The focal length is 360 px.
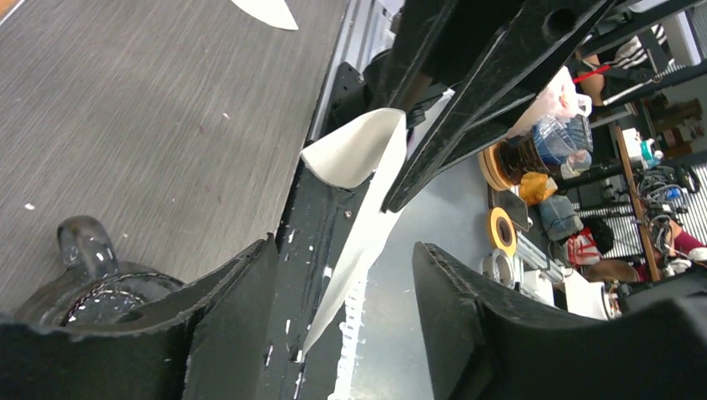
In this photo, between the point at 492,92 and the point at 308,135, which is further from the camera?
the point at 308,135

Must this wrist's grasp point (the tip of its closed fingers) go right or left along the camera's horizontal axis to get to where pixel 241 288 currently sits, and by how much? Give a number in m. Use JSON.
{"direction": "left", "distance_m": 0.026}

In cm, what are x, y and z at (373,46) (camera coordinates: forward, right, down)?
(62.2, 3.4, -26.8)

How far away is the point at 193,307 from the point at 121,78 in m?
0.326

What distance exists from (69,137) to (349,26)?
0.447 metres

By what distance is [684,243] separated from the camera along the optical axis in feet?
7.230

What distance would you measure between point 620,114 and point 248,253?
4976 millimetres

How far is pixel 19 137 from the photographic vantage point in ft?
0.850

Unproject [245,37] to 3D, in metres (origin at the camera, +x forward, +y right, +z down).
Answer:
(0.430, -0.130, -0.197)

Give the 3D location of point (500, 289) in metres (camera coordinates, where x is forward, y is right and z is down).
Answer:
(0.090, 0.037, 0.022)

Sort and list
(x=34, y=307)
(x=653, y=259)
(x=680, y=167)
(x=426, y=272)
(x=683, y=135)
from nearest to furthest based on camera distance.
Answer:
(x=426, y=272), (x=34, y=307), (x=653, y=259), (x=680, y=167), (x=683, y=135)

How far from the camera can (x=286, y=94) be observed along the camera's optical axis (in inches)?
17.81

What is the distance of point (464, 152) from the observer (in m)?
0.156

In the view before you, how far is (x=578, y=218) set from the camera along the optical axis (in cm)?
345.1

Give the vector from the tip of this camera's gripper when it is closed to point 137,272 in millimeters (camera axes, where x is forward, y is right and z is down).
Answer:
(58, -122, 24)

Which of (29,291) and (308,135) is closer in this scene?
(29,291)

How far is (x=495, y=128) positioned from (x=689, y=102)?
4639 mm

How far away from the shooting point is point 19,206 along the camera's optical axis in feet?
0.818

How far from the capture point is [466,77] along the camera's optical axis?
0.391ft

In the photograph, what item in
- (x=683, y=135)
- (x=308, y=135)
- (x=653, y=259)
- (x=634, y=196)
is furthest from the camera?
(x=683, y=135)

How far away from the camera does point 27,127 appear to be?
0.263m

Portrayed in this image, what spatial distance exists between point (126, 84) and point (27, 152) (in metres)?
0.097

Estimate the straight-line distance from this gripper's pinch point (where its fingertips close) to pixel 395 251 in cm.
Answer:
37.4

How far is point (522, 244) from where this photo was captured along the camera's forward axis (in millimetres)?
770

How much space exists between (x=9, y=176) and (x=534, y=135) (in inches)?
29.39

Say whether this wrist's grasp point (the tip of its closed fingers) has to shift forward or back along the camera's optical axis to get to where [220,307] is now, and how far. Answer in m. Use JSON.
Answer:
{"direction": "back", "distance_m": 0.070}

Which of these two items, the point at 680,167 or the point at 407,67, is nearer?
the point at 407,67
